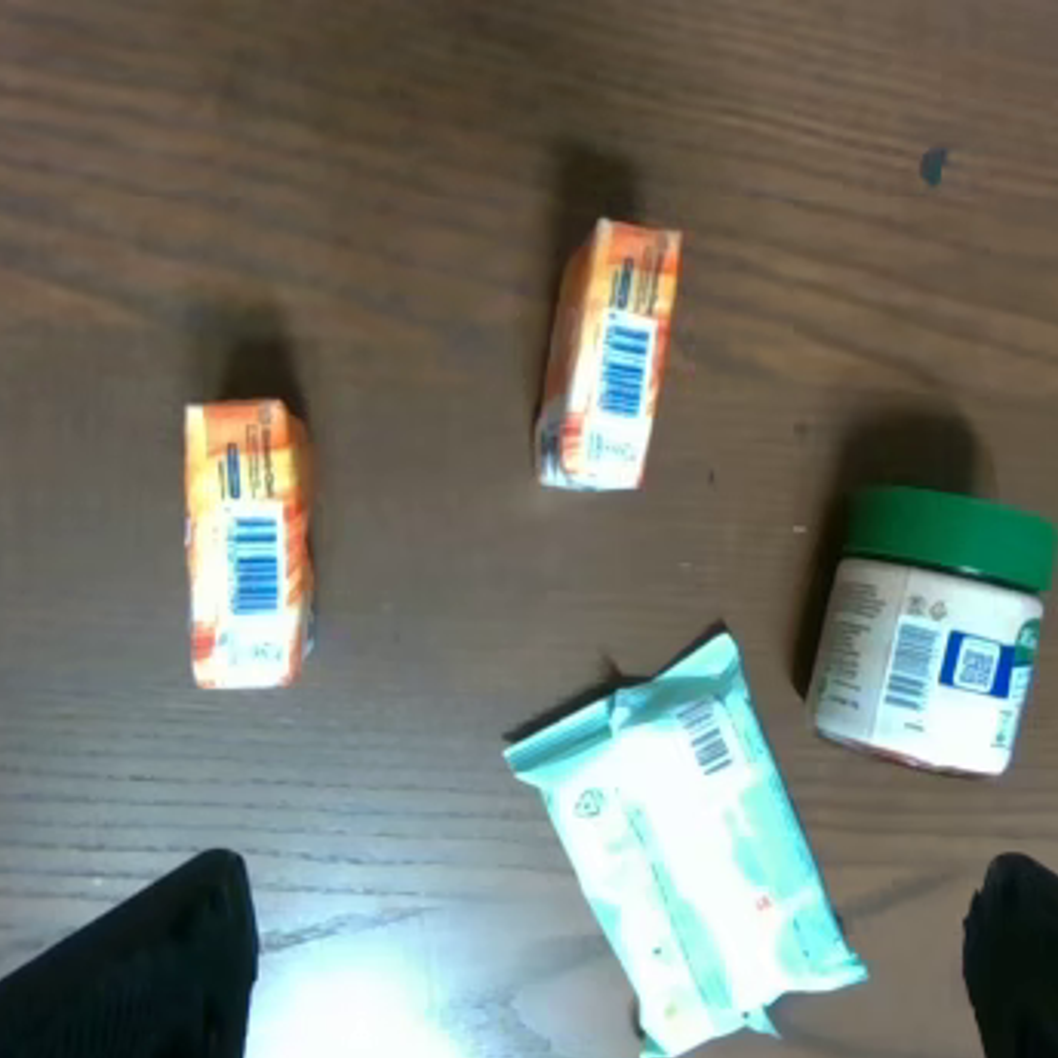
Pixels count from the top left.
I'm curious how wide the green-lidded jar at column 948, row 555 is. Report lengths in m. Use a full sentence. Edge to edge, the green-lidded jar at column 948, row 555 spans 0.064 m.
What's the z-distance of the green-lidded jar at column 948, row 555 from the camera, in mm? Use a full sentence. The green-lidded jar at column 948, row 555 appears at a camera distance of 304 mm.
